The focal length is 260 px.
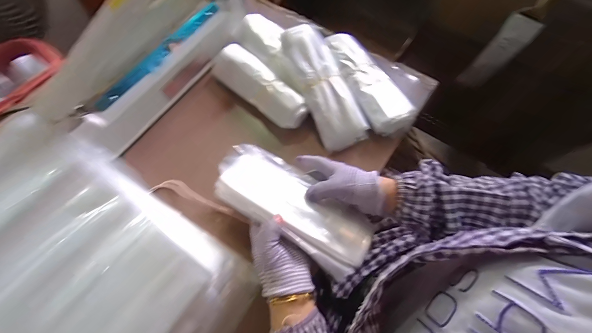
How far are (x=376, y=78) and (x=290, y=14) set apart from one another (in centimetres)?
25.9

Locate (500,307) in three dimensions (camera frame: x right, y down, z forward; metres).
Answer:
(0.137, 0.095, 0.178)

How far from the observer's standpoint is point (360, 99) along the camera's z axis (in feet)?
1.580

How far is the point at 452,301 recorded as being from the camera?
20.8 centimetres

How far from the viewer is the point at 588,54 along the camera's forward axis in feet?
1.614

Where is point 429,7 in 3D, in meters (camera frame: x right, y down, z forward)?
(0.311, -0.374, 0.617)

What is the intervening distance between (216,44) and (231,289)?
45.7 cm

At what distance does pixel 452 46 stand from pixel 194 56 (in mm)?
621

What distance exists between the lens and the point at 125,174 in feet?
1.398

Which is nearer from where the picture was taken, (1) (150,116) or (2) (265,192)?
(2) (265,192)

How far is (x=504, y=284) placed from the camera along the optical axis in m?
0.185

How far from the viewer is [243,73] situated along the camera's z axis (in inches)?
19.81

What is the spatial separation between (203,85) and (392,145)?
0.391 m

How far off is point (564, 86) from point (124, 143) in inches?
32.87

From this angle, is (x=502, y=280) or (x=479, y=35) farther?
(x=479, y=35)

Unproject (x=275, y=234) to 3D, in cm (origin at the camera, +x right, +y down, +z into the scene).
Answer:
(-2.5, 8.5, 32.8)

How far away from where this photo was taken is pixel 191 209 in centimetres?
44.4

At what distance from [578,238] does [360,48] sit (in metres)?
0.442

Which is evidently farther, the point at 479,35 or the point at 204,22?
the point at 479,35

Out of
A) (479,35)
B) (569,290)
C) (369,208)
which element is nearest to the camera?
(569,290)

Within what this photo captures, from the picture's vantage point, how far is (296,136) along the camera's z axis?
0.488m

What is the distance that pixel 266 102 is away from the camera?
48.5cm

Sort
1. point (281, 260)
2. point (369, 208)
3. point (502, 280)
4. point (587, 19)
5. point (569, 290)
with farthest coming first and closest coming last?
point (587, 19)
point (369, 208)
point (281, 260)
point (502, 280)
point (569, 290)
